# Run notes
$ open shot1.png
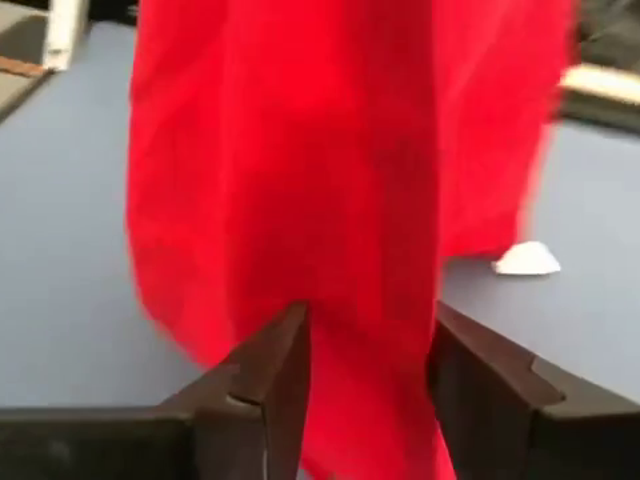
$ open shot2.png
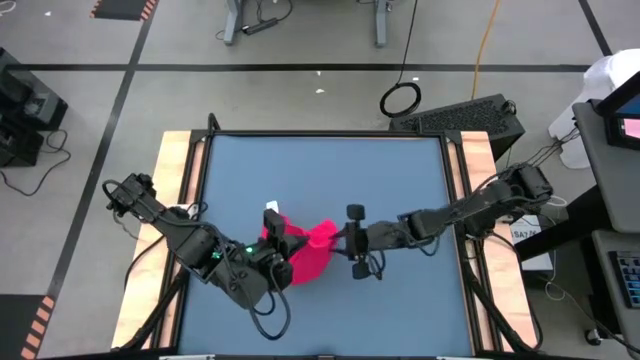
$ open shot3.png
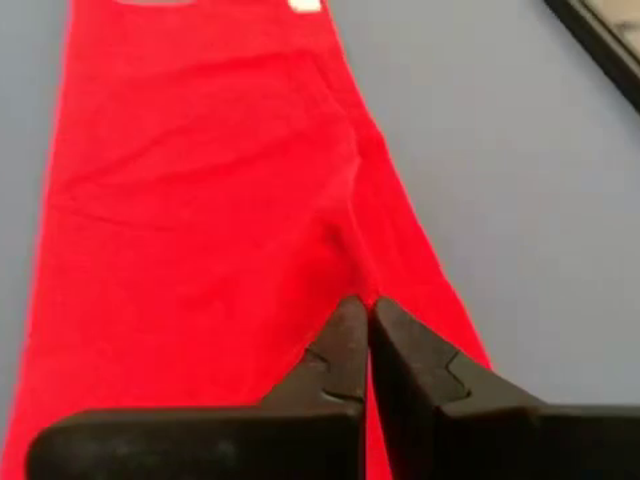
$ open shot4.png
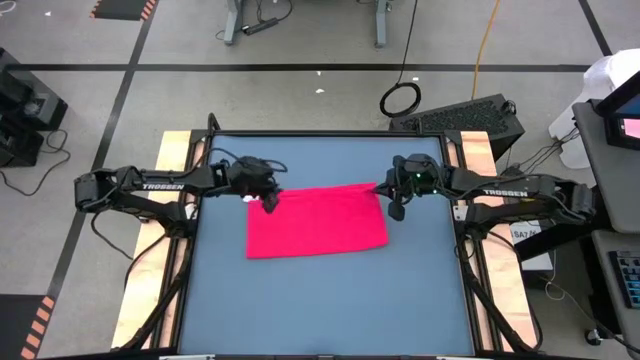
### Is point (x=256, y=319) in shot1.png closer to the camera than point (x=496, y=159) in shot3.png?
Yes.

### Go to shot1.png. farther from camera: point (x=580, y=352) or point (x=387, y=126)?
point (x=580, y=352)

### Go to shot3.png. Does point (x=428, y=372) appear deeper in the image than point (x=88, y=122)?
No.

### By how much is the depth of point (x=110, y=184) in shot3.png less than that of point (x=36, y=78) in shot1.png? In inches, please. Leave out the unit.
4.1

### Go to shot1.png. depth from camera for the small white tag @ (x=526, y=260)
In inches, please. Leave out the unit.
13.4

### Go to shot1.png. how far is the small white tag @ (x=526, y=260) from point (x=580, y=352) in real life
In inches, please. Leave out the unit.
3.1

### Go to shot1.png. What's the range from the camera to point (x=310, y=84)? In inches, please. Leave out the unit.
3.9

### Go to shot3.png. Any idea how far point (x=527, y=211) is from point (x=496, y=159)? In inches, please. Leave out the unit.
1.9

